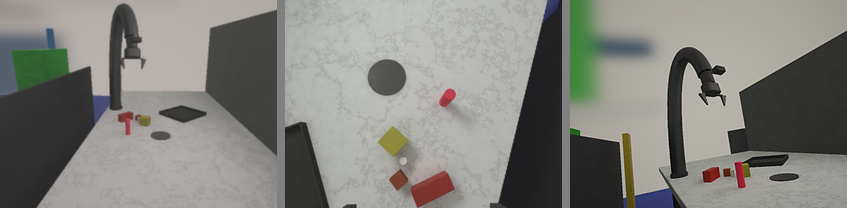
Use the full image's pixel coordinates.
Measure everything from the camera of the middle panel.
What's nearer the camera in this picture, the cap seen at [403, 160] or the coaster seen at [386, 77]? The cap
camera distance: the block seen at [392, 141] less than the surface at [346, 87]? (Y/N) Y
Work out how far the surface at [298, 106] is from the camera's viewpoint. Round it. 43 cm
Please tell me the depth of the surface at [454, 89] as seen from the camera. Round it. 46 cm
